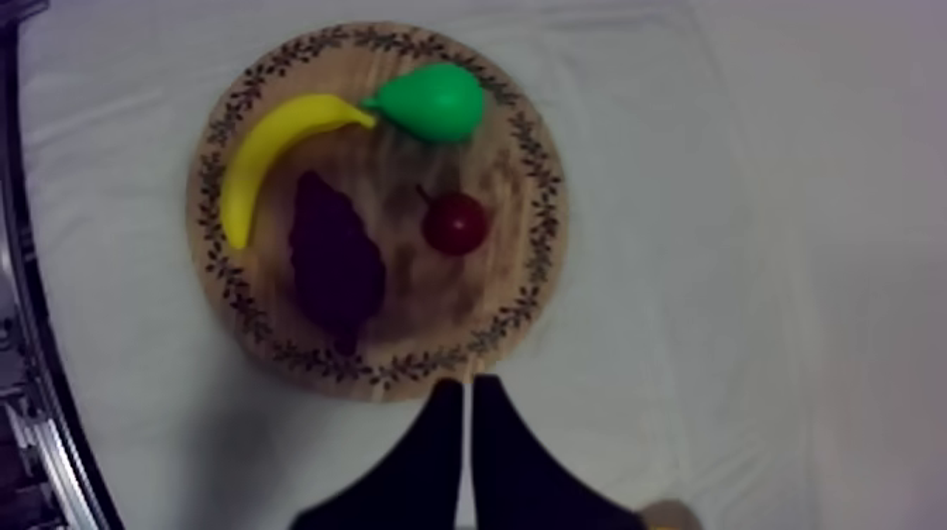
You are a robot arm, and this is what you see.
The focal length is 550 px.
<question>If you measured straight from the banana at (275, 147) to the wooden board at (533, 169) with a ruler, what would you get (cm)? A rough figure will do.</question>
<answer>21 cm</answer>
<question>Now determine: the wooden board or the banana, which is farther from the camera?</question>
<answer>The wooden board</answer>
<question>How far back from the lens is the pear (cm)? A rough figure will do.</question>
<answer>38 cm</answer>
<question>Planning a pinch grasp: is the small red fruit narrower than the 11 cm finger gap? Return a boolean.</question>
<answer>True</answer>
<question>Quick one: depth of the small red fruit (cm)? A rough figure will do.</question>
<answer>39 cm</answer>
